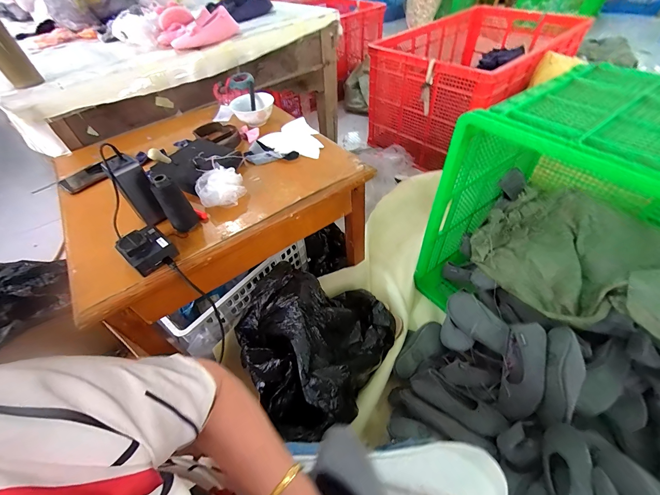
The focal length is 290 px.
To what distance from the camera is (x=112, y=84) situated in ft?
2.712

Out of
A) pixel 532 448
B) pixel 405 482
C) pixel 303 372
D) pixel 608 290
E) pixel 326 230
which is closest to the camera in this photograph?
pixel 405 482

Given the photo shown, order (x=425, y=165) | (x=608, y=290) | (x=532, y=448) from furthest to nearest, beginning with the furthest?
(x=425, y=165) → (x=608, y=290) → (x=532, y=448)

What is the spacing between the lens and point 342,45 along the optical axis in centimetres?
191.7

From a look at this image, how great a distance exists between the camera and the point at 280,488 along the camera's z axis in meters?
0.316

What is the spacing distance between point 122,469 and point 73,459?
0.124 ft

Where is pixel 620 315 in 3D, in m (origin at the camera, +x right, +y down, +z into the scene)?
(0.718, 0.169, 0.719)

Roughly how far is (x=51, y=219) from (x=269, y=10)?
4.991 feet

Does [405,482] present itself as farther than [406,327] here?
No

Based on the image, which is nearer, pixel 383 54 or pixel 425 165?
pixel 383 54

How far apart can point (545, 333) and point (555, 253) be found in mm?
271

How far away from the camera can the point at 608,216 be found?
0.898 meters

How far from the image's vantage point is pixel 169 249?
51.3 centimetres

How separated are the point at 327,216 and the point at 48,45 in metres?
1.313

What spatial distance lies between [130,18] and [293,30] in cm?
52.5

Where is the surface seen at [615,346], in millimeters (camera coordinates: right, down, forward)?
(740, 256, 754)

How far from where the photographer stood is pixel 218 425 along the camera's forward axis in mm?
340

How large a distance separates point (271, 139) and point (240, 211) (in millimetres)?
275

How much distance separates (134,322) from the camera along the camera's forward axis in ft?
1.786

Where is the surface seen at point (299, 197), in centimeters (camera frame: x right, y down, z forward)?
(-6.5, -10.5, 61.1)

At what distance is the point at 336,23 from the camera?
1.079 m

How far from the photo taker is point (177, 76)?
0.890 metres

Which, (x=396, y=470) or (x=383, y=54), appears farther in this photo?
(x=383, y=54)
